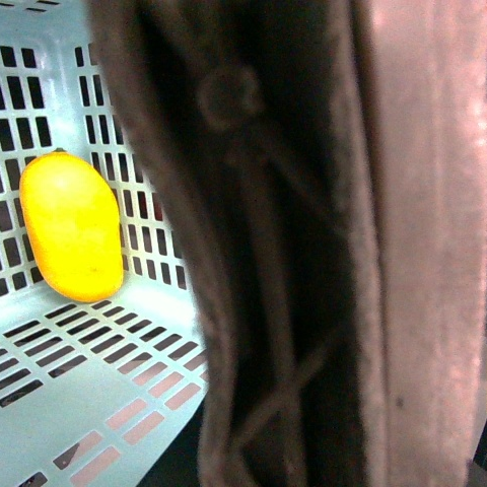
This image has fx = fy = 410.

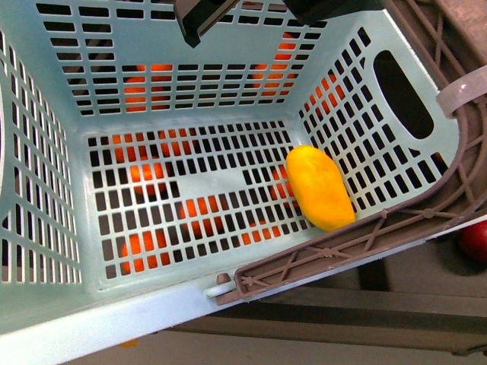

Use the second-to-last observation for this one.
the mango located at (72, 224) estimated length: 108 mm.
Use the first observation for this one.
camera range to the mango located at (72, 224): 269 mm.
